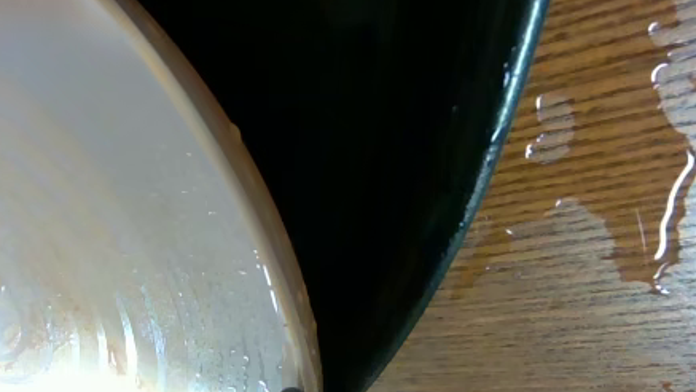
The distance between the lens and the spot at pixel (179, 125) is 9.1 cm.
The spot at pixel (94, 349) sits 11.2 cm from the camera.
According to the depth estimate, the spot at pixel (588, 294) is 9.9 cm from the camera.
